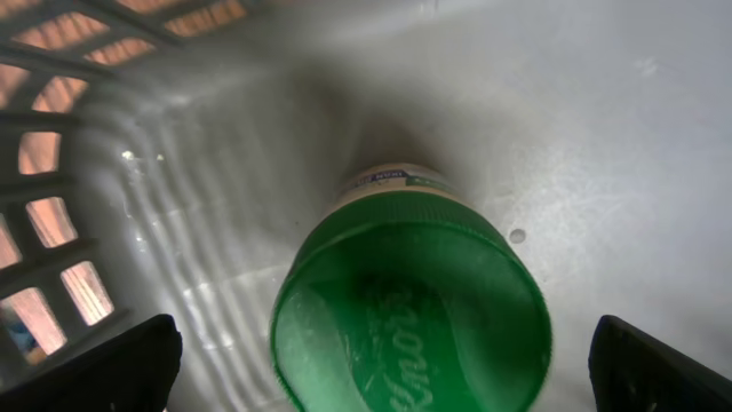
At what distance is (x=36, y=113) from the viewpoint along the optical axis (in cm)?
13.1

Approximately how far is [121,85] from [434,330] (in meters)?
0.151

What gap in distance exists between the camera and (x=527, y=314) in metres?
0.081

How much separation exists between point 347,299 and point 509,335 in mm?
37

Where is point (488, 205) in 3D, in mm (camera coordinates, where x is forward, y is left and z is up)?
(162, -53, 1)

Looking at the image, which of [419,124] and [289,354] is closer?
[289,354]

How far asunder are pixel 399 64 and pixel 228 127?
0.253ft

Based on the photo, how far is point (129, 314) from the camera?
0.554ft

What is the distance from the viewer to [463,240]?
7.9 centimetres

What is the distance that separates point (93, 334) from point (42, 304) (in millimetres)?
23

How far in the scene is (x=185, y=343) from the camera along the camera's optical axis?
0.615 ft

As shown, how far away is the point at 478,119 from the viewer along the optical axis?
153mm

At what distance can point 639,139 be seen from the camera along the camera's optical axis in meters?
0.152

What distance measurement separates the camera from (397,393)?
0.085m

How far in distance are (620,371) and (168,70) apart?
0.574 ft

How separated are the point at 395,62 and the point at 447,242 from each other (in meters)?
0.096

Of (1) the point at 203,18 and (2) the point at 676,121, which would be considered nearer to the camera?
(1) the point at 203,18

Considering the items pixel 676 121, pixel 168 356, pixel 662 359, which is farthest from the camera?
pixel 676 121

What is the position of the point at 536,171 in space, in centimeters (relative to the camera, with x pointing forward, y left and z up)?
(15.7, -7.2, 1.5)

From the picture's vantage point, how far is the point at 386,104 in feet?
0.504

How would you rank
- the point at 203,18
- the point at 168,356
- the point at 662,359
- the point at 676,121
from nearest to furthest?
the point at 662,359 → the point at 168,356 → the point at 203,18 → the point at 676,121

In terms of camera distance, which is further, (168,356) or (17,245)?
(17,245)

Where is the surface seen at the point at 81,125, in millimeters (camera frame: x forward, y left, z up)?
(150, 116, 33)
